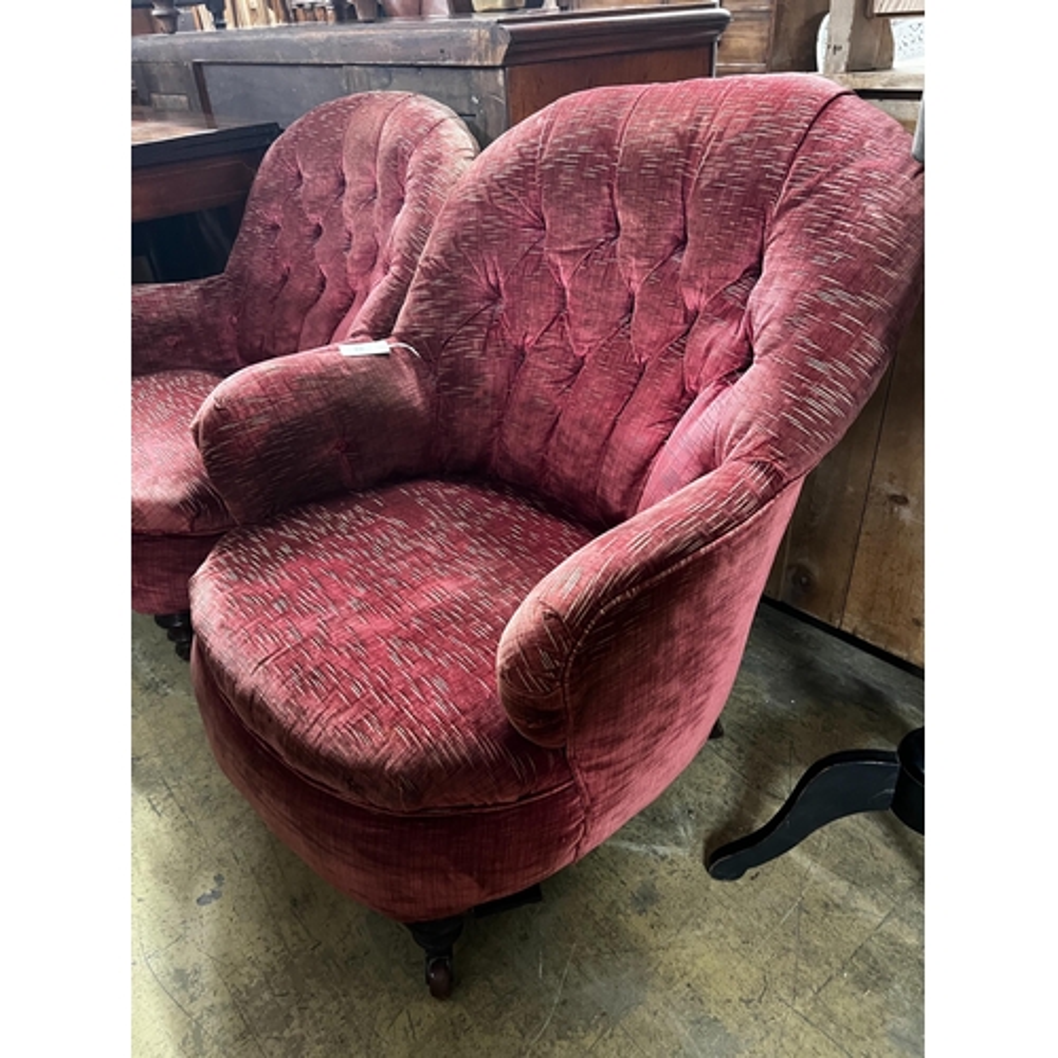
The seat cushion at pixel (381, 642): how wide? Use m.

around 0.45 metres

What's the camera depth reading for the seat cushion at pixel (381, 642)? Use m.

around 1.27 metres

